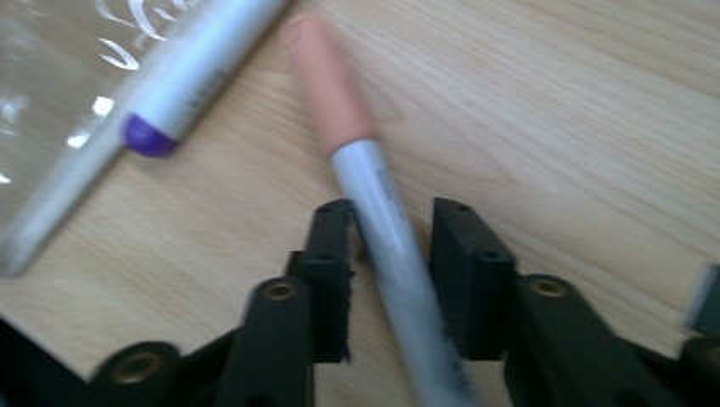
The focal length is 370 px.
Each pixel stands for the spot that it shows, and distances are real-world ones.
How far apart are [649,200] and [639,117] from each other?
2.7 cm

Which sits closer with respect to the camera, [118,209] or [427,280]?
[427,280]

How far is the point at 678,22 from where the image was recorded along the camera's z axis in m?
0.121

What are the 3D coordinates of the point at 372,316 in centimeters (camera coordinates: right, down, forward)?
(0.4, 3.4, 11.0)

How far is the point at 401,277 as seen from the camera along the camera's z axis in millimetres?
86

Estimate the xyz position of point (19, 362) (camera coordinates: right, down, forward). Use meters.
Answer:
(-0.105, 0.049, 0.114)

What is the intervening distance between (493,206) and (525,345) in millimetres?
57

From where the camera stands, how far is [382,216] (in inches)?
3.66

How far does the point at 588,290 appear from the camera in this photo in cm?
10.8

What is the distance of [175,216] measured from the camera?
0.118 metres

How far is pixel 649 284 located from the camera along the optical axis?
0.107 meters

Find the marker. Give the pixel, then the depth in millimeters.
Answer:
[374, 195], 96 millimeters

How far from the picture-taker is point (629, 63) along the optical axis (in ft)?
0.391

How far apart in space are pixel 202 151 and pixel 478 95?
3.62 inches

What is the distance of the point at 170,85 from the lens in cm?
11.1

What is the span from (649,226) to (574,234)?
0.022 meters

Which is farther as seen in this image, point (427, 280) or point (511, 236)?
point (511, 236)
